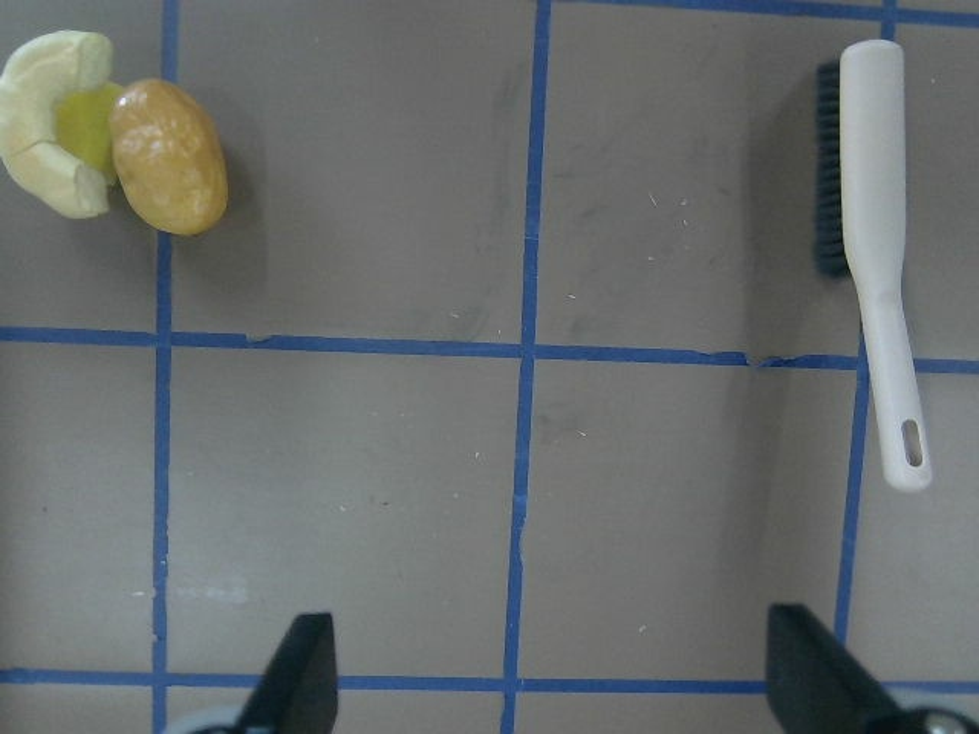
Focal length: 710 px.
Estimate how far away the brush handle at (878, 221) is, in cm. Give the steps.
Real span ≈ 26.8 cm
Endpoints: (866, 42), (896, 488)
Span in the image = √((896 − 866)² + (488 − 42)²) = 447 px
Distance from the camera = focal length × real span ÷ span in the image = 710 × 26.8 ÷ 447 = 42.6 cm
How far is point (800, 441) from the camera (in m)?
0.50
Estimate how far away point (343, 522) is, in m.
0.49
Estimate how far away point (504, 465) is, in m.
0.49
